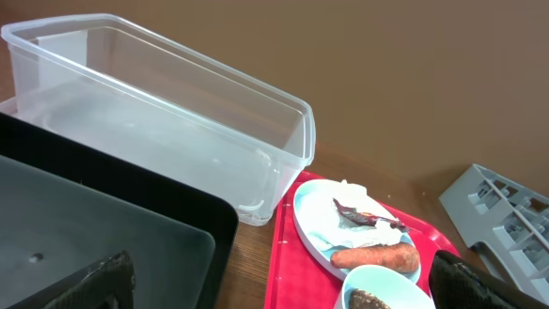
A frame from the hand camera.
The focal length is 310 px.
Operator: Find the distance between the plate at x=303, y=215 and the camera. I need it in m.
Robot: 0.361 m
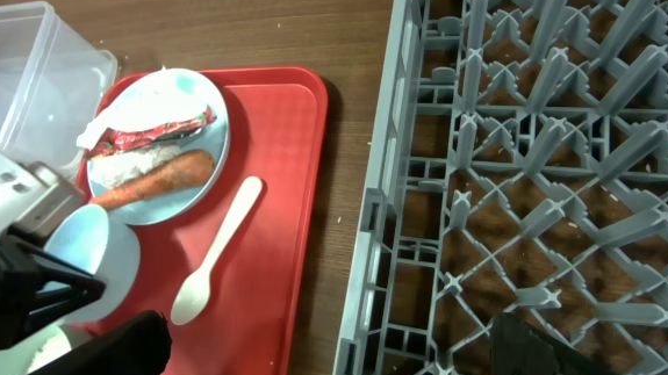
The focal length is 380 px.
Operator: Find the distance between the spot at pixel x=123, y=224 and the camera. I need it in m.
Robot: 0.383 m
